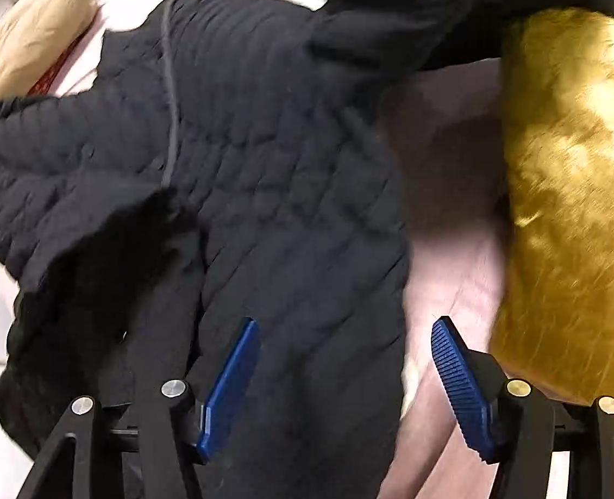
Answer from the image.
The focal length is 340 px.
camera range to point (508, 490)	3.9 cm
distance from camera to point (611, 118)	8.6 cm
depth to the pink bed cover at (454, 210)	20.9 cm
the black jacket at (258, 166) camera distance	21.5 cm
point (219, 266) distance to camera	21.6 cm
